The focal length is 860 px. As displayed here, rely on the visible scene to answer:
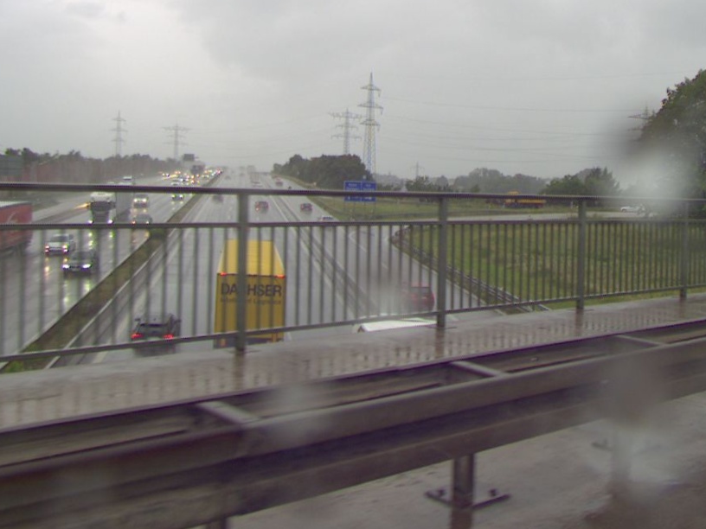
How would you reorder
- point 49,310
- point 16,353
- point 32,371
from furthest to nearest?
point 16,353 → point 32,371 → point 49,310

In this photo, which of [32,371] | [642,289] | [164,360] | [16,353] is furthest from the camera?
[164,360]

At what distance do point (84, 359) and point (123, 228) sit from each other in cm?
2946

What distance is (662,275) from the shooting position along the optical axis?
36.8ft

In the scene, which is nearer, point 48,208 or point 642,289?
point 48,208

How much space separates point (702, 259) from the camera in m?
11.9

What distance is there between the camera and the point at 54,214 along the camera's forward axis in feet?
20.1

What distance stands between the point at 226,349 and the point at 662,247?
2185cm

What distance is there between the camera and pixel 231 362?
3166cm

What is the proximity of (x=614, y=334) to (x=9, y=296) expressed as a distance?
17.8 ft

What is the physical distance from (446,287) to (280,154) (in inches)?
902

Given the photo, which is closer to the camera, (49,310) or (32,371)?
(49,310)

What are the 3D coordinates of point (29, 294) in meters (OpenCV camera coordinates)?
(-2.20, 0.19, 5.95)

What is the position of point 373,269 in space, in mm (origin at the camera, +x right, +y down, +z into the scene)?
(189, 31, 7988)

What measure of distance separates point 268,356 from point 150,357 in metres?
4.26

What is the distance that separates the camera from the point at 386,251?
8131 millimetres

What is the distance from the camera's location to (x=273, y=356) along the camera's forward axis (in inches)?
1236

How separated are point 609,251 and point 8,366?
72.6ft

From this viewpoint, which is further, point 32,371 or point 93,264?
point 32,371

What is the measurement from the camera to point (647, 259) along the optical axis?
10.8 metres

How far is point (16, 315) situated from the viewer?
600 cm

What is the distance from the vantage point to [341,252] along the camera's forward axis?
786cm

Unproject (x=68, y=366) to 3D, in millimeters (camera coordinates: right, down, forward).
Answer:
(-10340, 3550, 31879)
